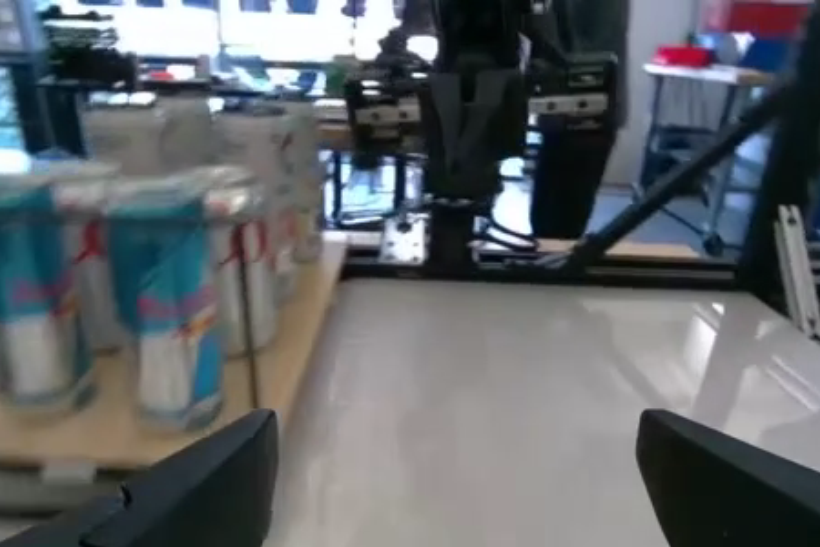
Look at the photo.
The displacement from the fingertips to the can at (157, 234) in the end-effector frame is 0.13 m left, 0.00 m up and 0.19 m forward.
